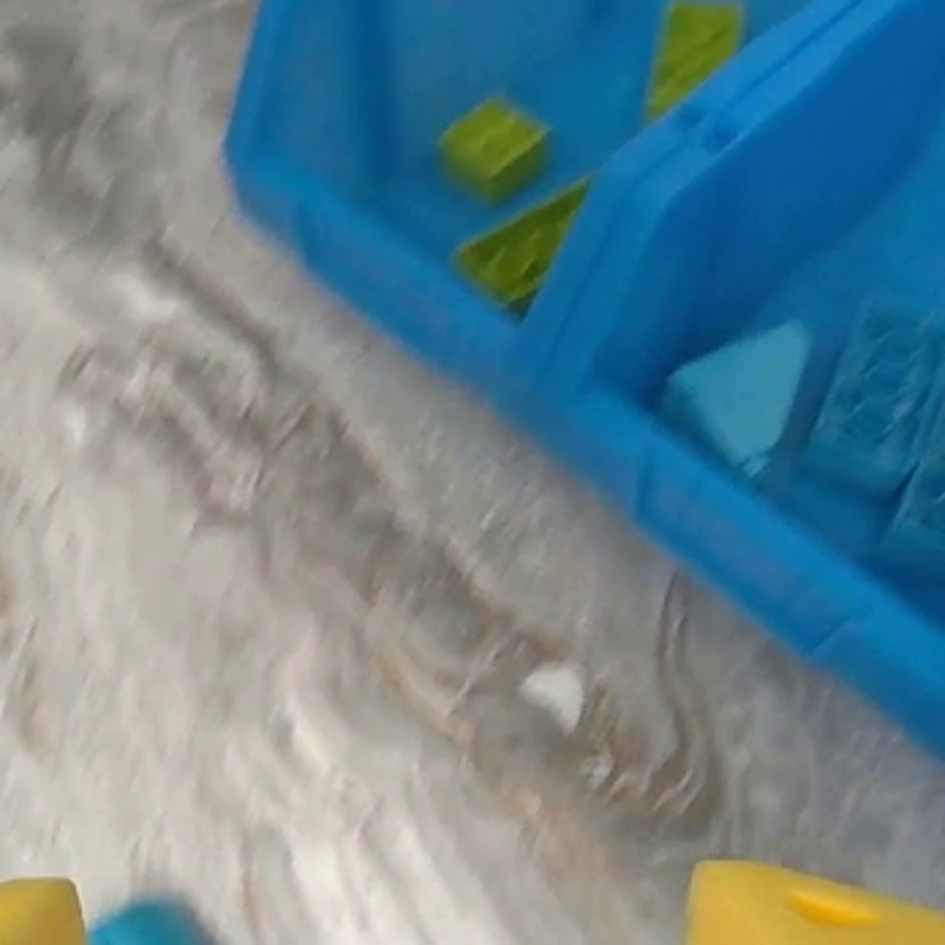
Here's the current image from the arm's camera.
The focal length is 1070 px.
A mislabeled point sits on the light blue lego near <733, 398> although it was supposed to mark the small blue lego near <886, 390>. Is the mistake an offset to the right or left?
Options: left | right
left

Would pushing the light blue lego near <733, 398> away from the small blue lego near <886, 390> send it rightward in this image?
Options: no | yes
no

